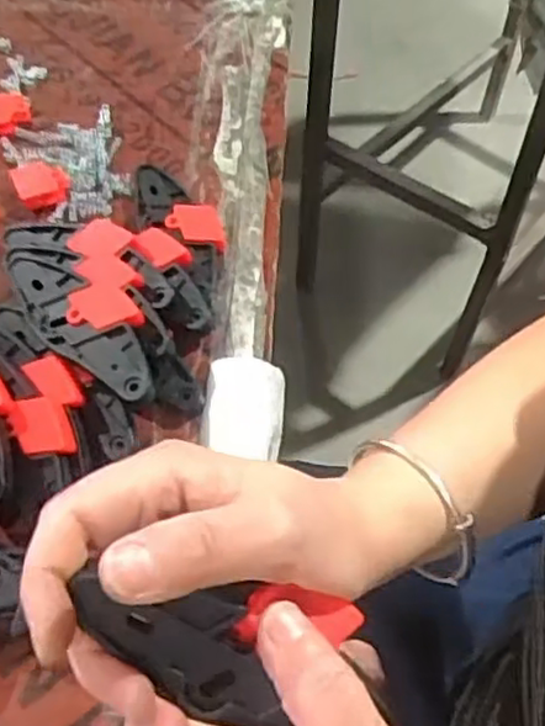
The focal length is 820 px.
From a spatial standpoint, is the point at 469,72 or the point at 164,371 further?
the point at 469,72

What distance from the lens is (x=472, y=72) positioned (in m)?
1.501

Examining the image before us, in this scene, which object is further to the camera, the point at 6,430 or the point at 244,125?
the point at 244,125

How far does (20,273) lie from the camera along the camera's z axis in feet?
1.572

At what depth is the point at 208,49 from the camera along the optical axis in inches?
25.60

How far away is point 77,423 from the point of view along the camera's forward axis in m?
0.438

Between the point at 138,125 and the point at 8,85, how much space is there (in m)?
0.110

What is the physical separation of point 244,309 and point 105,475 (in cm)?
26.1

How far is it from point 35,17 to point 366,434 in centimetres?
79.8

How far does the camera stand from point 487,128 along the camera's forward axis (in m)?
1.666

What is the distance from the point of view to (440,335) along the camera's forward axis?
52.99 inches

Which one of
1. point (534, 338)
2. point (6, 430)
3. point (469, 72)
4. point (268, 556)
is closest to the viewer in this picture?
point (268, 556)

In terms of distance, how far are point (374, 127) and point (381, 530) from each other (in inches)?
57.76

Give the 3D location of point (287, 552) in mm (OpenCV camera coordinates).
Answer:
(5, 57, 240)

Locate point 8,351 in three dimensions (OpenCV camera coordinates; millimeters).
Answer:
(-149, -5, 458)

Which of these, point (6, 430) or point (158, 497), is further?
point (6, 430)

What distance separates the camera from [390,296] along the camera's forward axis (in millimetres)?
1570

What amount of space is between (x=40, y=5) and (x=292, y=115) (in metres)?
0.935

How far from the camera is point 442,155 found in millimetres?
1600

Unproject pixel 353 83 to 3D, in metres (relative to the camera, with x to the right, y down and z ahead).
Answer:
(0.171, -0.588, 1.770)

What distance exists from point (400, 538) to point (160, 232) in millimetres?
292

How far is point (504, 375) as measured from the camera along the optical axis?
1.193ft

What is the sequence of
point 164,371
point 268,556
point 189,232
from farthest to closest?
point 189,232 → point 164,371 → point 268,556
